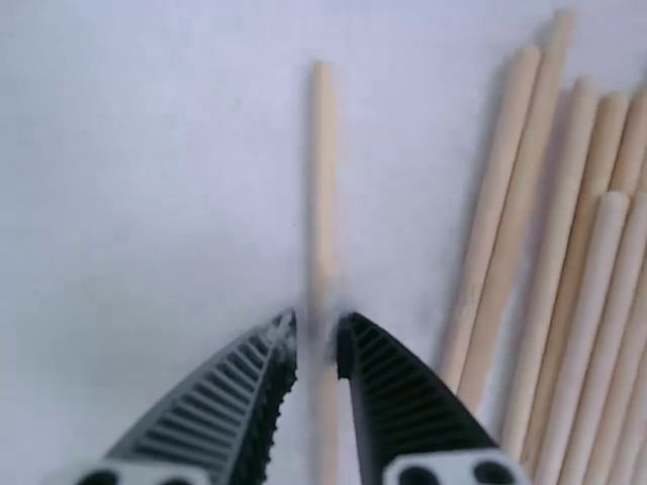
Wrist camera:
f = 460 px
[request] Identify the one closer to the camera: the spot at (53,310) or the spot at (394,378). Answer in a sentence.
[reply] Comparing the spot at (53,310) and the spot at (394,378), the smaller distance from the camera belongs to the spot at (394,378).
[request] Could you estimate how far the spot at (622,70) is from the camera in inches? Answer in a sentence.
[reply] The estimated depth of the spot at (622,70) from the camera is 4.3 in.
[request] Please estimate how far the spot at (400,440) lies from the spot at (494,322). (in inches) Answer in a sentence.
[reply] From the spot at (400,440) to the spot at (494,322) it is 2.1 in.
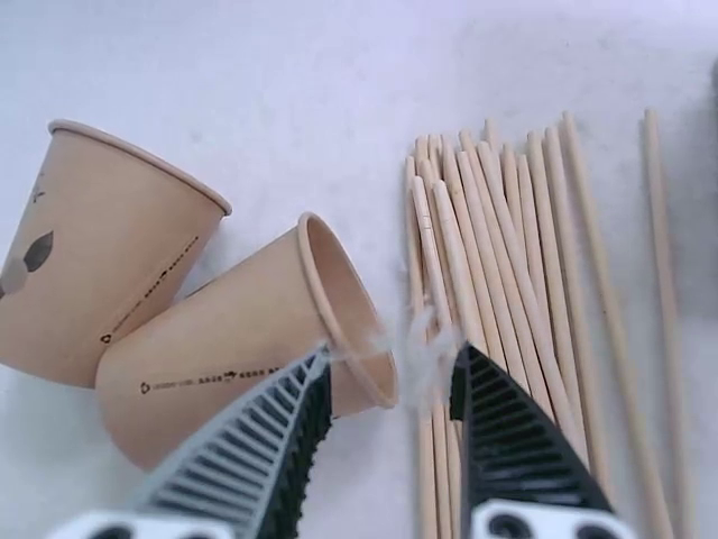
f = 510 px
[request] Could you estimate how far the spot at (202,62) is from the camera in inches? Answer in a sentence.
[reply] The estimated depth of the spot at (202,62) from the camera is 9.8 in.
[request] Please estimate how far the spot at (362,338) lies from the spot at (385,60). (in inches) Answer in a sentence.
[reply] From the spot at (362,338) to the spot at (385,60) it is 5.2 in.
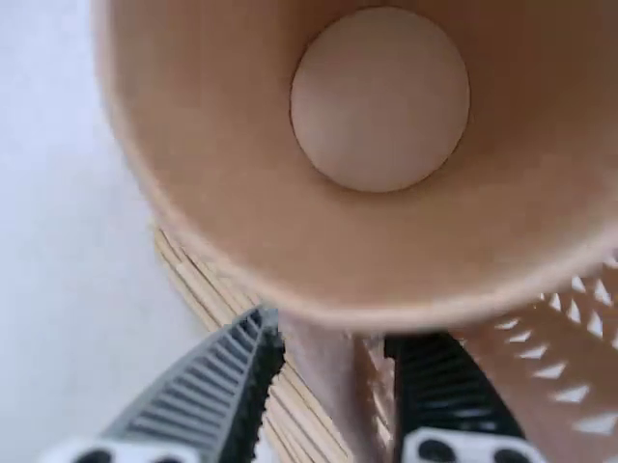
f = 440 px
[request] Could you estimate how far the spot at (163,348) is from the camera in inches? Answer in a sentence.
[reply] The estimated depth of the spot at (163,348) from the camera is 10.1 in.
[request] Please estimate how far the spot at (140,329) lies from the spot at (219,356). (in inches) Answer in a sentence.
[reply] From the spot at (140,329) to the spot at (219,356) it is 6.8 in.
